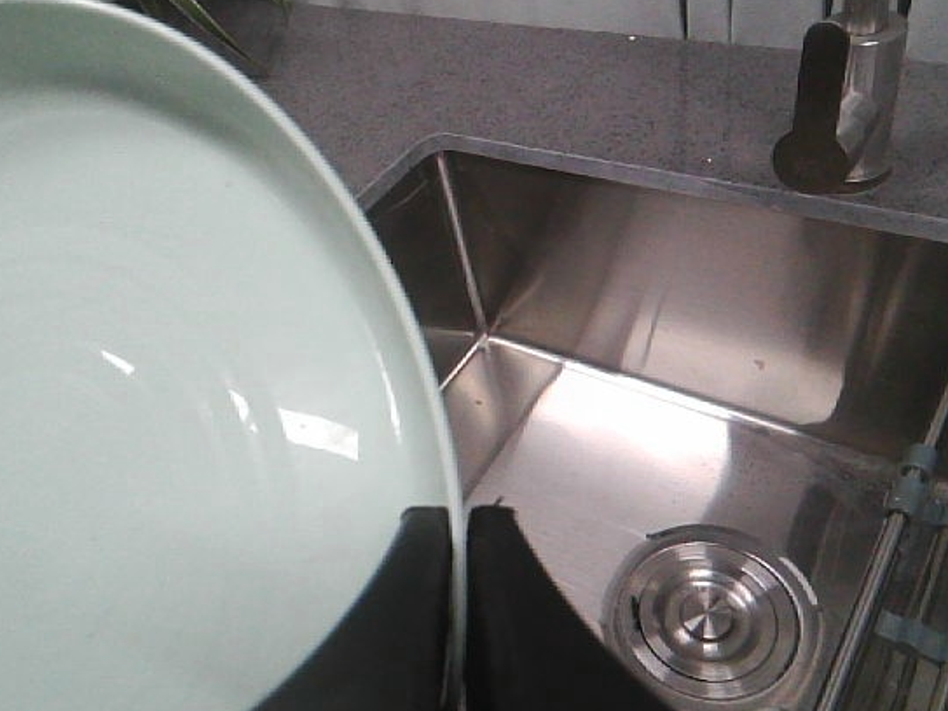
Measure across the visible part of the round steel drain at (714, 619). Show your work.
Real size ≈ 12.0 cm
Opposite edges: (635, 551), (782, 677)
Apparent size = √((782 − 635)² + (677 − 551)²) = 194 px
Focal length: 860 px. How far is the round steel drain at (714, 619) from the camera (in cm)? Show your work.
Distance = focal length × real size ÷ apparent size = 860 × 12.0 ÷ 194 = 53.2 cm
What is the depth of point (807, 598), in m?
0.557
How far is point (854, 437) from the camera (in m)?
0.614
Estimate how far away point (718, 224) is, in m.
0.564
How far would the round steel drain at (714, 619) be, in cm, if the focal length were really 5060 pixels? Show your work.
Distance = focal length × real size ÷ apparent size = 5060 × 12.0 ÷ 194 = 313.0 cm
